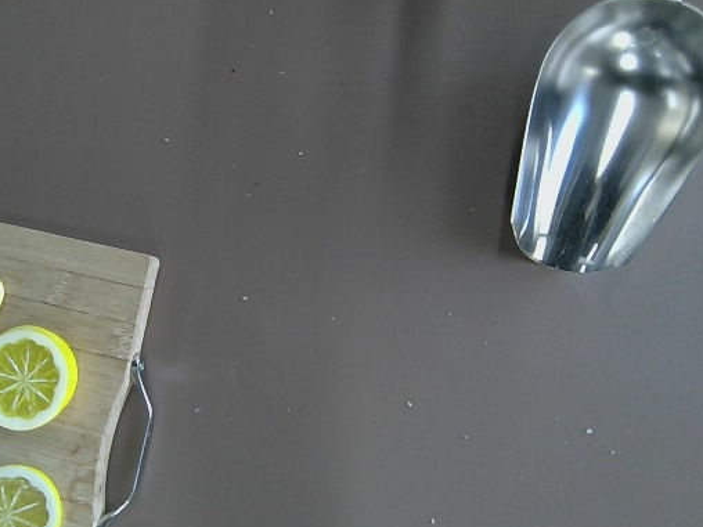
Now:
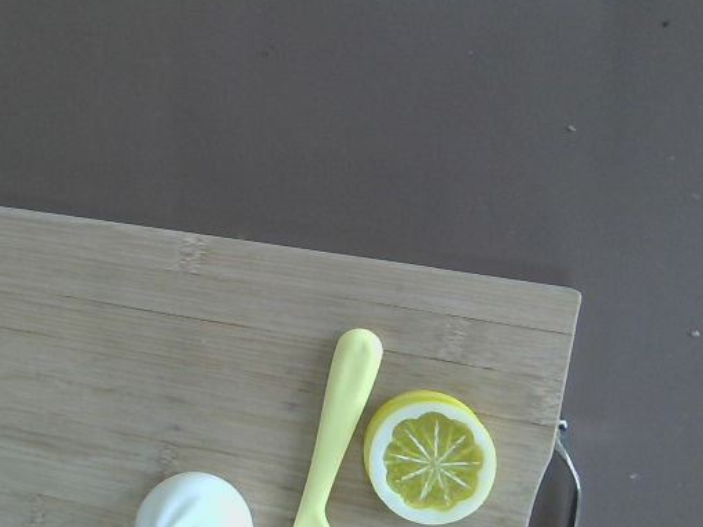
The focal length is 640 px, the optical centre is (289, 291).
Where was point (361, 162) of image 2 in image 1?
[16, 152]
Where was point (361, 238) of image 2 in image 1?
[10, 210]
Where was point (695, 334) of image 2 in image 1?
[244, 298]
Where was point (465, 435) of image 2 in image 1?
[48, 357]
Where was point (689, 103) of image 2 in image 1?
[245, 127]
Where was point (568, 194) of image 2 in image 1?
[160, 187]
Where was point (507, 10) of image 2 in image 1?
[127, 51]
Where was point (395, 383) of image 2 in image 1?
[14, 321]
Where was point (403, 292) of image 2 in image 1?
[27, 249]
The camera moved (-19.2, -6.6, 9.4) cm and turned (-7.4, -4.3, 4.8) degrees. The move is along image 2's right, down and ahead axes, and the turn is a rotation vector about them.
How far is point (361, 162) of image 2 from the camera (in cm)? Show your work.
Match in image 1: (16, 152)
Lens distortion: small
Without the rotation = (16, 152) rotated by (7.4, 4.3, -4.8) degrees = (49, 90)
Parallax in x = 49 - 361 = -312 px
Pixels from centre = 49 - 289 = -240 px
Depth = (focal length * move right - pixels from centre * move ahead) / parallax = (640 * (-19.2) - (-240) * 9.4) / (-312) = (-12288 - (-2256)) / (-312) = -10032 / (-312) = 32.2 cm
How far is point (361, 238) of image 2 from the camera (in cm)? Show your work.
Match in image 1: (10, 210)
Lens distortion: small
Without the rotation = (10, 210) rotated by (7.4, 4.3, -4.8) degrees = (51, 150)
Parallax in x = 51 - 361 = -310 px
Pixels from centre = 51 - 289 = -238 px
Depth = (focal length * move right - pixels from centre * move ahead) / parallax = (640 * (-19.2) - (-238) * 9.4) / (-310) = (-12288 - (-2237.2)) / (-310) = -10050.8 / (-310) = 32.4 cm
